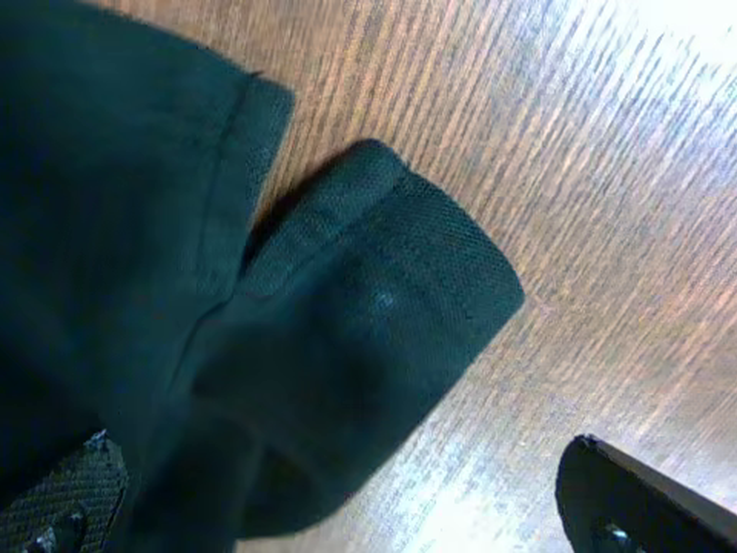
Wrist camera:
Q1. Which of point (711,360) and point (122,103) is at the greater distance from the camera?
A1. Farther: point (711,360)

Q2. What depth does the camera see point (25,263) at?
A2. Somewhere near 109 millimetres.

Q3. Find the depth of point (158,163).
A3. Point (158,163) sits about 100 millimetres away.

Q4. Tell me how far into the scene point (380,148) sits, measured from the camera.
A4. It's about 104 millimetres away.

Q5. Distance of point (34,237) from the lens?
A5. 106 millimetres or so.

